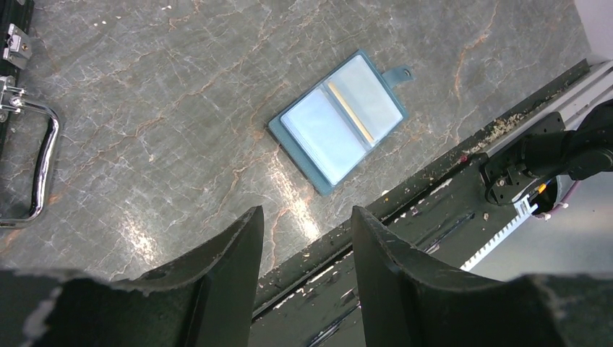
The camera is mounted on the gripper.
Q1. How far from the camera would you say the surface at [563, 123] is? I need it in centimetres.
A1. Approx. 50.9 centimetres.

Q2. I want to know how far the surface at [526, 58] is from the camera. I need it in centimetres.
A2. Approx. 49.8 centimetres.

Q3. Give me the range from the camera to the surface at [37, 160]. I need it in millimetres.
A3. Approx. 258 millimetres.

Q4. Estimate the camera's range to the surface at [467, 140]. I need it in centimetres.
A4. Approx. 44.9 centimetres.

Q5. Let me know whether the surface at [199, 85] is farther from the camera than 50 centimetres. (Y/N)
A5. N.

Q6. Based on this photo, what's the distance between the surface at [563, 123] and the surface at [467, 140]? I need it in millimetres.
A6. Approx. 202 millimetres.

